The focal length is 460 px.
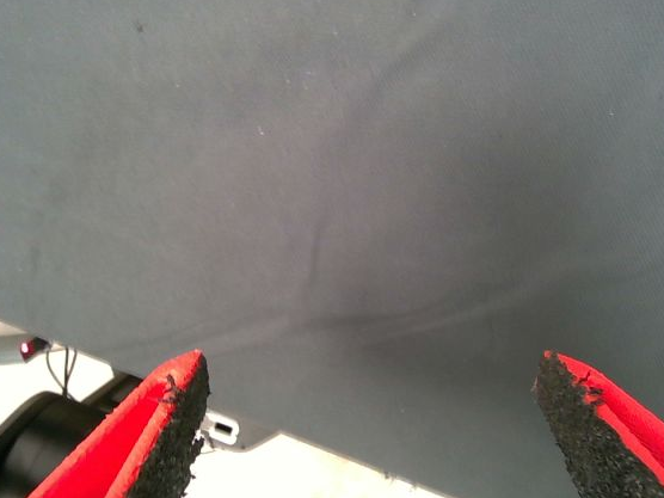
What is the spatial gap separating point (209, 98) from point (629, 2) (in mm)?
138

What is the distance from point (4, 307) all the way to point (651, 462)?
0.827 feet

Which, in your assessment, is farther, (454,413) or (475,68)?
(454,413)

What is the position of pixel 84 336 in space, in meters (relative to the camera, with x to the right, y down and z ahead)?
(-0.116, 0.041, 0.213)

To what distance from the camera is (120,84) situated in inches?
6.69

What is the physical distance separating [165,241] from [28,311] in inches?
3.32

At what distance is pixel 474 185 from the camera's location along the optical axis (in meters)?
0.16

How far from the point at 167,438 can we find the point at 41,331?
0.595ft

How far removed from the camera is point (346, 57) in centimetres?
15.5

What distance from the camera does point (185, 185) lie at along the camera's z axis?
0.18 m

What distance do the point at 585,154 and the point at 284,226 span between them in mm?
109

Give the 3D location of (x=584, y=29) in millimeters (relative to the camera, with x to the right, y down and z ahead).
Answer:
(78, -68, 142)

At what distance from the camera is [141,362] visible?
0.699 feet

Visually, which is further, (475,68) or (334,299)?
(334,299)

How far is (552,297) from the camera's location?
0.560 ft

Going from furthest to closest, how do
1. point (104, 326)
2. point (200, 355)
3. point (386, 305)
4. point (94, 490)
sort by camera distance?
point (104, 326), point (386, 305), point (200, 355), point (94, 490)

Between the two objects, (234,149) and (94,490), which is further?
(234,149)

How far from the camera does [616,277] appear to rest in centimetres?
16.5

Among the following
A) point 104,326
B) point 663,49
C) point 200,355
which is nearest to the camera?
point 200,355

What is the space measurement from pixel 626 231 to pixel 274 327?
0.14 metres

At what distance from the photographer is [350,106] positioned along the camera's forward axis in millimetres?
161

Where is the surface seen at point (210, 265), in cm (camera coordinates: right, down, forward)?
(-5.0, 0.7, 19.0)

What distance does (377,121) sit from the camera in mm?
161
